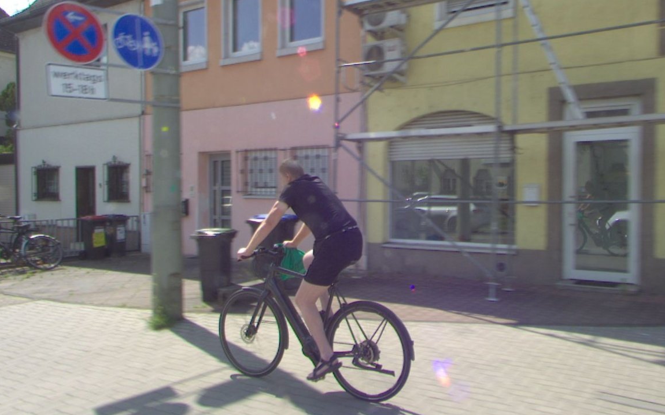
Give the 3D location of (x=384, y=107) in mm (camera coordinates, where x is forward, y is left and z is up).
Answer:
(9952, -938, 1703)

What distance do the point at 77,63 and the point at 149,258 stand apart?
728cm

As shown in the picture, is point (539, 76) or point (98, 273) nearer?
point (539, 76)

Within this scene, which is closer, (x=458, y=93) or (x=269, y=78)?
(x=458, y=93)

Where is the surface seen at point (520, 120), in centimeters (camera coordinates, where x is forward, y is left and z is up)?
(852, -289, 128)

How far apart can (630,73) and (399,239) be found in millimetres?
5130

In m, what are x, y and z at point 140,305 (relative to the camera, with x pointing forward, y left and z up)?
(7.68, 2.51, -1.24)

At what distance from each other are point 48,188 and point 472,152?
12.8 meters

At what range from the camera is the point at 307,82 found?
11035 mm

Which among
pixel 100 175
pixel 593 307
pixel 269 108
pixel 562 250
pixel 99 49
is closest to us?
pixel 99 49

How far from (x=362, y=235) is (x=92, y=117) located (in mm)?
13212

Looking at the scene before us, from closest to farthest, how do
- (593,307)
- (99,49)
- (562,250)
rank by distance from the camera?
(99,49) < (593,307) < (562,250)

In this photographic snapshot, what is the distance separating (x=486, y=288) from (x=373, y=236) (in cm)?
480

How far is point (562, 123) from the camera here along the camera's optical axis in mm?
8176

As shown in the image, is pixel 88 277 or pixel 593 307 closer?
pixel 593 307

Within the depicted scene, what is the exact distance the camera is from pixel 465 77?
359 inches

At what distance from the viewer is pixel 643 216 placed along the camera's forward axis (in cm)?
751

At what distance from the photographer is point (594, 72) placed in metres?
7.87

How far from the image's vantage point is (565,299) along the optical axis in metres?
7.46

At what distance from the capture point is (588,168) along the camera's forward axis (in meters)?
12.0

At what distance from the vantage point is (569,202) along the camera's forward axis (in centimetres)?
830

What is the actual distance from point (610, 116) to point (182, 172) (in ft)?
19.5

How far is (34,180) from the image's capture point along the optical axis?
55.1ft
